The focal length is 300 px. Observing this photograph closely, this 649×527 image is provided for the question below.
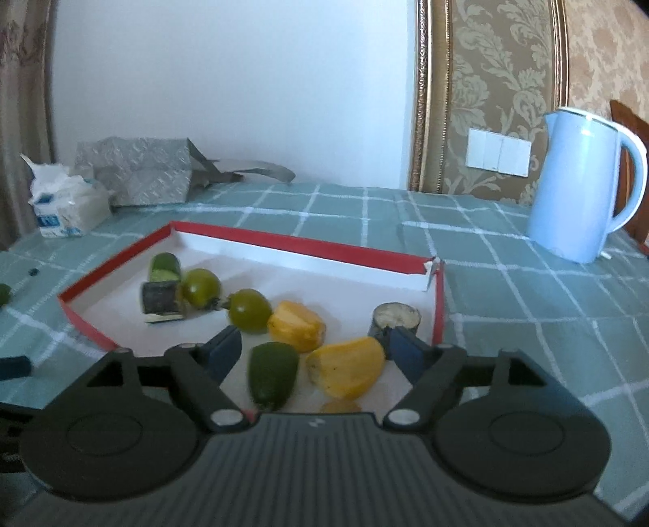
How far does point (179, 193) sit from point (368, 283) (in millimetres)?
371

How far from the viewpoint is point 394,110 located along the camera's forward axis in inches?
25.44

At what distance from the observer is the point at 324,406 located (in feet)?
0.556

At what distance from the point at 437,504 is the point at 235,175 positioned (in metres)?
0.649

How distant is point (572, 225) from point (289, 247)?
16.49 inches

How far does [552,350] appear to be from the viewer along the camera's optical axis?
8.01 inches

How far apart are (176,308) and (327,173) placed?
592mm

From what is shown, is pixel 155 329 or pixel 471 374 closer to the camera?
pixel 471 374

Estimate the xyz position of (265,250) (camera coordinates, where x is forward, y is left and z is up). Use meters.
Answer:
(0.319, 0.054, 0.008)

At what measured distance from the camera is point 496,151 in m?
0.572

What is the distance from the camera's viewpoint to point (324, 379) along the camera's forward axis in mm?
174

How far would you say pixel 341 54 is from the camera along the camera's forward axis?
0.595m

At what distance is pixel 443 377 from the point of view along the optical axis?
0.071 m

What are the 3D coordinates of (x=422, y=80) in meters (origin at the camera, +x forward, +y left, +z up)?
(0.518, -0.219, 0.367)

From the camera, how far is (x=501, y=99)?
514 millimetres

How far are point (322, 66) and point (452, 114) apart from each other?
1.050 feet

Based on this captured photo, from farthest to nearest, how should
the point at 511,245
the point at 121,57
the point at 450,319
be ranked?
the point at 121,57 > the point at 511,245 > the point at 450,319

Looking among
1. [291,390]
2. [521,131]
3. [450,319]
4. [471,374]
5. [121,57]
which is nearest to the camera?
[471,374]

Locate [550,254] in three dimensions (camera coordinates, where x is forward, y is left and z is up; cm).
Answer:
(36.1, -35.7, 0.5)

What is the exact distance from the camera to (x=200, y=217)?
17.45 inches

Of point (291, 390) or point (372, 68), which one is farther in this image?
point (372, 68)

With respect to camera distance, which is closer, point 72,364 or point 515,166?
point 72,364

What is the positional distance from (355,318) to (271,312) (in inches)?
2.79
